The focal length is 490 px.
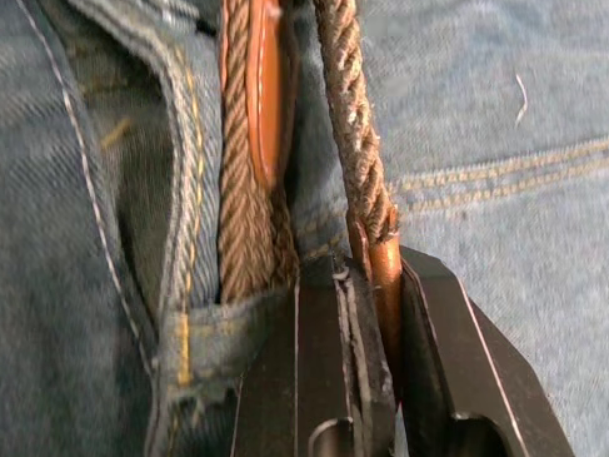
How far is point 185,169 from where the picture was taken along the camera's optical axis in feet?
0.294

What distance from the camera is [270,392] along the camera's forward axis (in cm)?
6.1

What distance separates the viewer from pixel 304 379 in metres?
0.062

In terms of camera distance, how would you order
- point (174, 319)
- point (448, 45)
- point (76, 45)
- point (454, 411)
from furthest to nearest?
point (448, 45), point (76, 45), point (174, 319), point (454, 411)

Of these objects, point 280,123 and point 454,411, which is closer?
point 454,411

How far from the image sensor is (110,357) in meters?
0.097

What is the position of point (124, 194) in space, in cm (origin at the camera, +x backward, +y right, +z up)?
(-10.5, -3.7, 0.7)

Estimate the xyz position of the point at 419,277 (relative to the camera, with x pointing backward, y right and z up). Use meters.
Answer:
(-0.077, 0.018, -0.008)

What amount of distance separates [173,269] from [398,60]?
0.098 m

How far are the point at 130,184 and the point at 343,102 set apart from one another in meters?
0.048

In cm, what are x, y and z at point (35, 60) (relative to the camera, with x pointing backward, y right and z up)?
(-10.9, -5.7, 3.6)

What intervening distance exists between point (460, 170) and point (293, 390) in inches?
4.24

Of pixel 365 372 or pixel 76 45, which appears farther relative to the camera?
pixel 76 45

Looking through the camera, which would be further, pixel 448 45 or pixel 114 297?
pixel 448 45

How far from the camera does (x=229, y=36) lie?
0.095 metres

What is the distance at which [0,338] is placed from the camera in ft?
0.306

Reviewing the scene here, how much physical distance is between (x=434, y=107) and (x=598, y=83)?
7.5cm

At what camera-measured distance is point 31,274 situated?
0.097 metres

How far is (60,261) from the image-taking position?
0.099 m

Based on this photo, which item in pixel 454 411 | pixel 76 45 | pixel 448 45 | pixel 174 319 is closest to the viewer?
pixel 454 411

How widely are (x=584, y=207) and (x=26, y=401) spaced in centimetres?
16.9

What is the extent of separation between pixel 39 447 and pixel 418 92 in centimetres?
13.0

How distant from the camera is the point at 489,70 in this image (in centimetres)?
16.2
